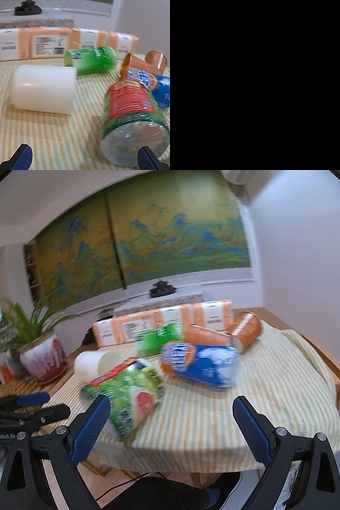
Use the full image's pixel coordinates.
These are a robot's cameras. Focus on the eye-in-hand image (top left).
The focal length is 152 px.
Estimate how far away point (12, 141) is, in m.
0.19
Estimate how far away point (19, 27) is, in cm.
88.5
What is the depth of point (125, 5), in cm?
148.9
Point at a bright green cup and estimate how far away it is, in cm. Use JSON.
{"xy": [91, 60], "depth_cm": 33.1}
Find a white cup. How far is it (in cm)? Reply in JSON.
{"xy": [42, 89], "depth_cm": 20.1}
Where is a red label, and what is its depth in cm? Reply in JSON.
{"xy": [130, 102], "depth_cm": 16.8}
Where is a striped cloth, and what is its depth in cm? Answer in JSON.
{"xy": [45, 148], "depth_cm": 19.4}
